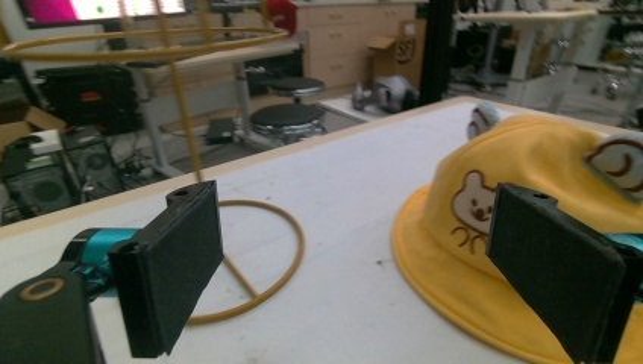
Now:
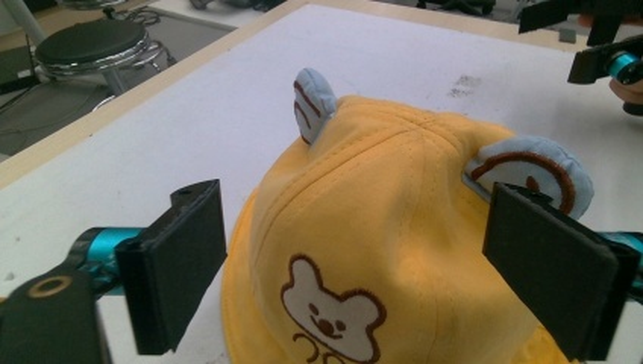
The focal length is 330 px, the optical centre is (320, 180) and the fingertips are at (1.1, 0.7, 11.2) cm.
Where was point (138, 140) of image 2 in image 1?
[338, 154]
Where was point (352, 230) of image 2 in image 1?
[507, 155]
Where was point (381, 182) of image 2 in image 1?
[527, 138]
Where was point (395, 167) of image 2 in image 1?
[535, 134]
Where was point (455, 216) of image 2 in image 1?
[571, 177]
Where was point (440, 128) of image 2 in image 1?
[567, 126]
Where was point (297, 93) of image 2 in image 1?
[476, 115]
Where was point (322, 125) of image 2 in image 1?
[490, 126]
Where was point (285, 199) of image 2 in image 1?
[467, 146]
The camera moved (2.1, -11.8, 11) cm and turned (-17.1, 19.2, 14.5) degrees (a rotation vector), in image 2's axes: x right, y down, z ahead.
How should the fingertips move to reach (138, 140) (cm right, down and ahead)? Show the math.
Same point in image 1: (338, 154)
Lens distortion: small
With the camera's turn undone = (338, 154) rotated by (17.1, -19.2, -14.5) degrees = (200, 57)
Parallax in y = 57 - 140 = -83 px
Pixels from centre = 57 - 180 = -123 px
Depth = (focal length × move down - pixels from centre × move ahead) / parallax = (330 × (-11.8) - (-123) × 11) / (-83) = (-3894 - (-1353)) / (-83) = -2541 / (-83) = 30.6 cm
Right of the camera ≈ -17.0 cm
Down from the camera ≈ -3.8 cm
Offset = (right, down, depth) - fingertips = (-17.0, -3.8, 30.6) - (1.1, 0.7, 11.2) = (-18.1, -4.5, 19.4) cm
Would closing now pinch that exact spot? no
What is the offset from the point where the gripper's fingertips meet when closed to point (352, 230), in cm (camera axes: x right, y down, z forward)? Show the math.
Same point in image 1: (507, 155)
Lens distortion: small
With the camera's turn undone = (507, 155) rotated by (17.1, -19.2, -14.5) degrees = (366, 28)
Parallax in y = 28 - 230 = -202 px
Pixels from centre = 28 - 180 = -152 px
Depth = (focal length × move down - pixels from centre × move ahead) / parallax = (330 × (-11.8) - (-152) × 11) / (-202) = (-3894 - (-1672)) / (-202) = -2222 / (-202) = 11.0 cm
Right of the camera = (x - centre x) × depth / focal length = (352 - 320) × 11.0 / 330 = 1.1 cm
Down from the camera = (y - centre y) × depth / focal length = (230 - 180) × 11.0 / 330 = 1.7 cm
Offset = (right, down, depth) - fingertips = (1.1, 1.7, 11.0) - (1.1, 0.7, 11.2) = (0.0, 1.0, -0.2) cm
Would closing now pinch that exact spot? yes
